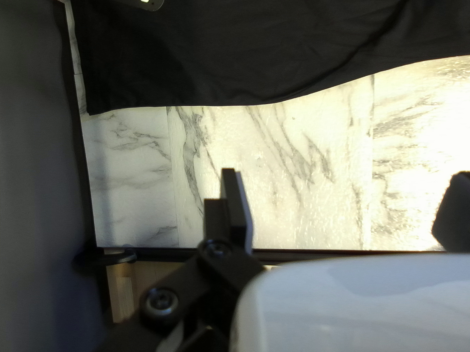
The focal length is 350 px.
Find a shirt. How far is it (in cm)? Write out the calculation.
Location: (242, 52)
Endpoints: (81, 57), (448, 57)
Size in pixels = 448 - 81 = 367 px
Physical size ~ 53.7 cm
Distance = focal length * physical size / size in pixels = 350 * 53.7 / 367 = 51.2 cm
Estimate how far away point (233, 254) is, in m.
0.100
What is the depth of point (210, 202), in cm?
13.2
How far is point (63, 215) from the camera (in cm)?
60.4
